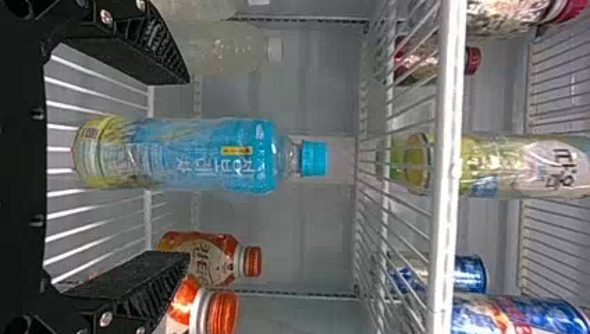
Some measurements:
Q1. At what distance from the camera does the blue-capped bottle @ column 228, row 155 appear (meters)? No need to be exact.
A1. I'd estimate 0.24 meters.

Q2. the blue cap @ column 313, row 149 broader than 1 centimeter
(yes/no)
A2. Yes

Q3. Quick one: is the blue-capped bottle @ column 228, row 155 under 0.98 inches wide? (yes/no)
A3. No

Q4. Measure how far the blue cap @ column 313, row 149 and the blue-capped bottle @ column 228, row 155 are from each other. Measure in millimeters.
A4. About 70 millimeters apart.

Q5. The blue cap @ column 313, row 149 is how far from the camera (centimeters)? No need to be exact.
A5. Estimated at 25 centimeters.

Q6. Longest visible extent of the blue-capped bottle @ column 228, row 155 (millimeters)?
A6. Best guess, 206 millimeters.

